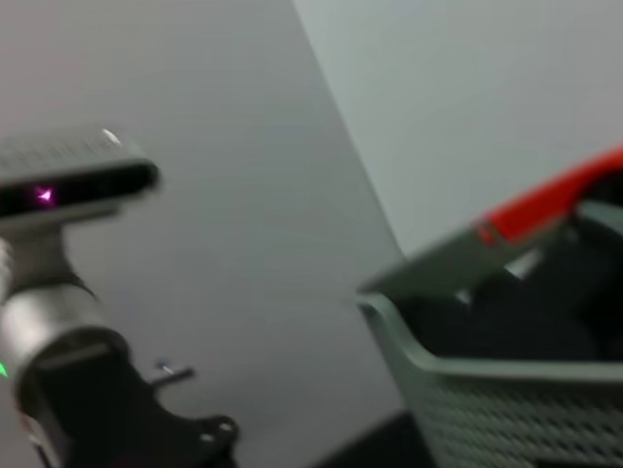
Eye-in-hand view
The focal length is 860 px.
Query: How far does the surface at x=252, y=104 lie from the point of view of this shot?
a) 1675mm b) 3180mm c) 883mm
Result: c
Query: Answer this for the image: the surface at x=272, y=417 closer to the camera than the surface at x=435, y=428?
a) Yes b) No
Result: b
Query: depth of the surface at x=548, y=37
a) 641mm b) 1672mm c) 397mm d) 1035mm
Result: a
Query: How far do you reckon the surface at x=313, y=305 is from the surface at x=252, y=104?
a) 215mm b) 78mm c) 129mm d) 47mm
Result: a
Query: Give me the depth of the surface at x=313, y=305.
a) 881mm b) 592mm c) 268mm d) 398mm
Result: a
Query: how far away is the surface at x=111, y=275 from the camera in this shot
a) 111mm b) 415mm c) 803mm d) 214mm
Result: c
Query: distance camera the surface at x=349, y=141
a) 462mm b) 1838mm c) 921mm
Result: c
